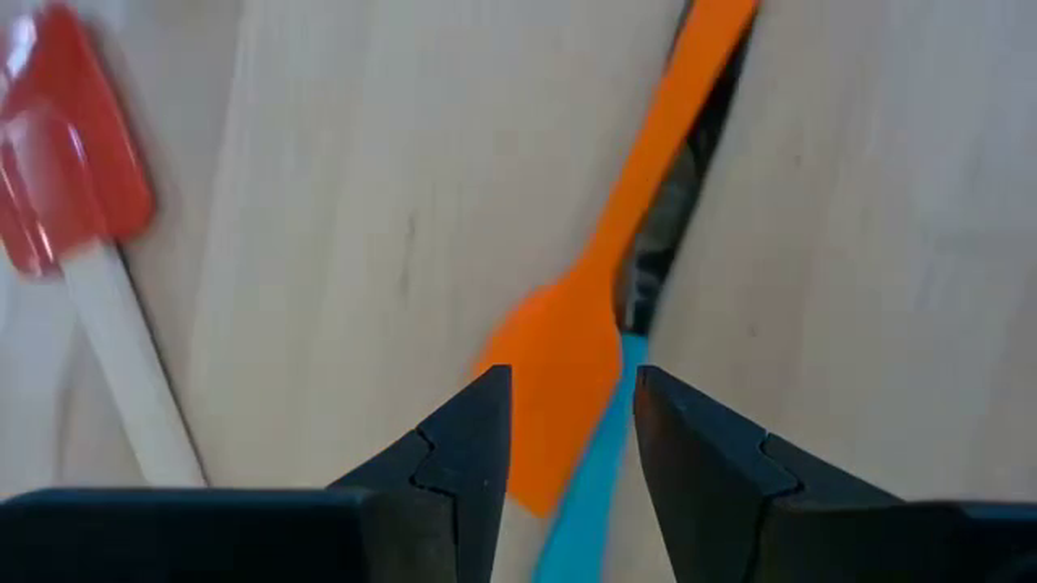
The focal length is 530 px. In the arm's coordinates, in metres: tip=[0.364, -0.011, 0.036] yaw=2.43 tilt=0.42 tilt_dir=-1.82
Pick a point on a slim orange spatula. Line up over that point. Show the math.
Slim orange spatula: pixel (558, 381)
Spot straight below the gripper: (586, 368)
Offset right in the image ~ -0.008 m
Offset up in the image ~ -0.003 m
Image right, in the arm's axes = (cos(yaw), sin(yaw)) = (cos(2.43), sin(2.43)) = (-0.757, 0.653)
Image up, in the arm's axes = (-sin(yaw), cos(yaw)) = (-0.653, -0.757)
Move = offset right * image right + offset up * image up = -0.008 * (-0.757, 0.653) + (-0.003) * (-0.653, -0.757) = (0.008, -0.003) m
Target = tip + move = (0.364, -0.011) + (0.008, -0.003) = (0.372, -0.014) m
Length of the move = sqrt(0.008**2 + (-0.003)**2) = 0.009 m
Lined up before moving (within 0.02 m)? 0.009 < 0.02, so yes
